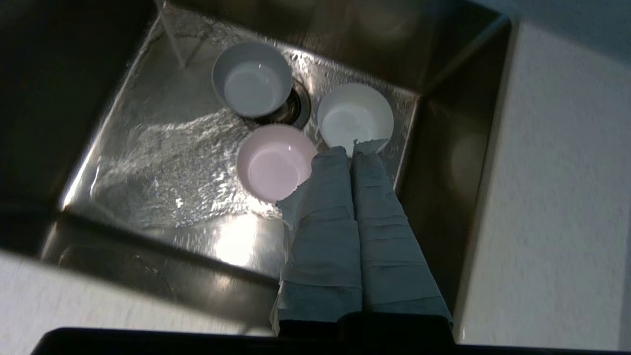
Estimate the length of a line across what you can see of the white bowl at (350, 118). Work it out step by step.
Physical size: about 11.9 cm
Edge pixels: (320, 131), (388, 102)
Size in pixels = sqrt((388 - 320)^2 + (131 - 102)^2) = 74 px
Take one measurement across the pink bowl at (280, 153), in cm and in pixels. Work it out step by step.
Physical size: about 12.4 cm
Edge pixels: (245, 189), (303, 132)
Size in pixels = sqrt((303 - 245)^2 + (189 - 132)^2) = 81 px
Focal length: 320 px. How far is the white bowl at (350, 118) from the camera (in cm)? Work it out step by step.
Distance from the camera = focal length * physical size / size in pixels = 320 * 11.9 / 74 = 51.5 cm
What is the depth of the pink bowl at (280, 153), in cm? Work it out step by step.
Distance from the camera = focal length * physical size / size in pixels = 320 * 12.4 / 81 = 49.0 cm
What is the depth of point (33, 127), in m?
0.383
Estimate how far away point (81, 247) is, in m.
0.446
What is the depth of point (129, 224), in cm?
46.1
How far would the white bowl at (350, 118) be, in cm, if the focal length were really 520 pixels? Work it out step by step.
Distance from the camera = focal length * physical size / size in pixels = 520 * 11.9 / 74 = 83.6 cm
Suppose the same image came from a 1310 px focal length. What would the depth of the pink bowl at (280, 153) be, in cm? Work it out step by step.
Distance from the camera = focal length * physical size / size in pixels = 1310 * 12.4 / 81 = 200.5 cm
